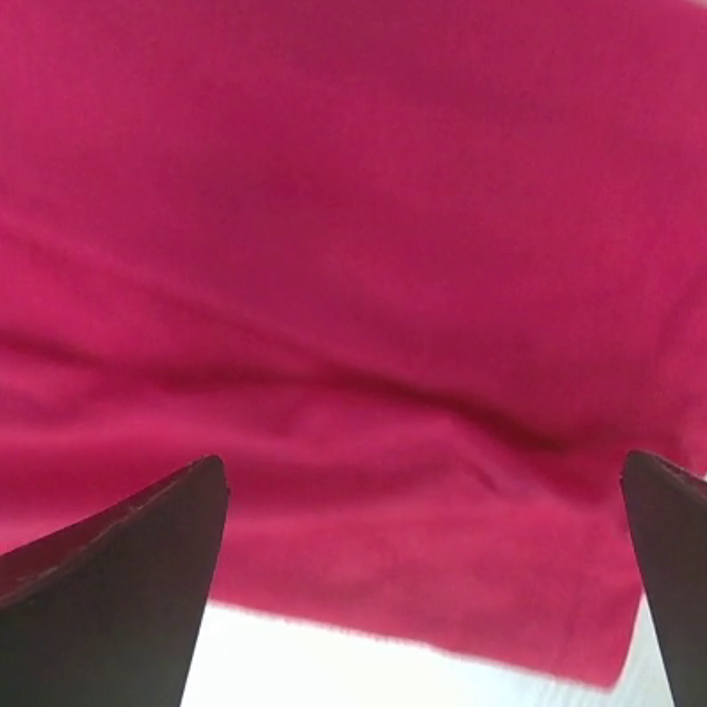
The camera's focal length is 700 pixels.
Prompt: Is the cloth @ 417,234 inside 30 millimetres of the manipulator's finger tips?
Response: nope

